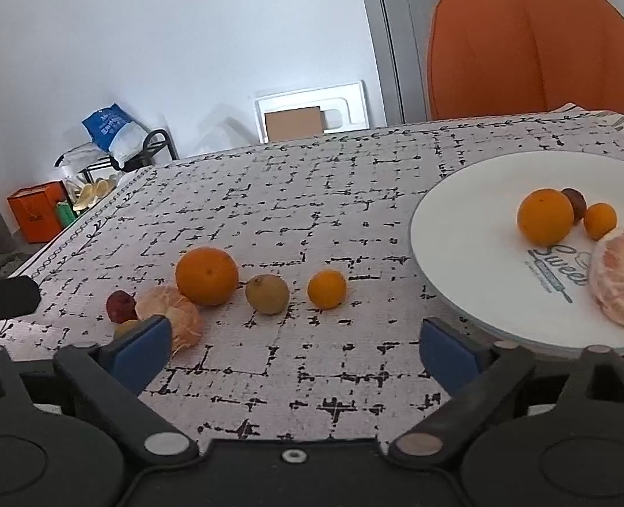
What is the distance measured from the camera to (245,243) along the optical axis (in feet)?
1.14

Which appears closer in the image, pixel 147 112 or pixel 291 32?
pixel 291 32

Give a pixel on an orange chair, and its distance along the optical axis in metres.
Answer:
(542, 57), 0.661 metres

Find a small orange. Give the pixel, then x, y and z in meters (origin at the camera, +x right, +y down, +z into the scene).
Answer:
[327,288], at (0.010, 0.022, 0.268)

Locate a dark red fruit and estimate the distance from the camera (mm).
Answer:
[575,202], 262 mm

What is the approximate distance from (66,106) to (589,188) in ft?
7.81

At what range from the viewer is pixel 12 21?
5.465 ft

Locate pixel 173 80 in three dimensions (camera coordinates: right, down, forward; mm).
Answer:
(-636, -787, 1786)

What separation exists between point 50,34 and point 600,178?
2375mm

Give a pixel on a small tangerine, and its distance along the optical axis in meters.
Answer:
[600,219], 0.243 meters

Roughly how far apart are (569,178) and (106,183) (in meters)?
2.07

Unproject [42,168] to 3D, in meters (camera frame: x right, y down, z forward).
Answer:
(-1.635, -0.488, 2.204)

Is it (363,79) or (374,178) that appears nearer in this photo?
(374,178)

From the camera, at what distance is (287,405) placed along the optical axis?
21.6 cm

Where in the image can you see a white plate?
[467, 207]

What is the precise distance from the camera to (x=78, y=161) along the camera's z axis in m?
1.87

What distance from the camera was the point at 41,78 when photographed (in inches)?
73.31

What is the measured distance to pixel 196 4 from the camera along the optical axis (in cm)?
156.1

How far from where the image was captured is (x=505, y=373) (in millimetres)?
79

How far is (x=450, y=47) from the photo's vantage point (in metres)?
0.64

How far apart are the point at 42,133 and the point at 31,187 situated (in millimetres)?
369

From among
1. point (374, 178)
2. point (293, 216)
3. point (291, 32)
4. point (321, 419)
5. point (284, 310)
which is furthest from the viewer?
point (291, 32)
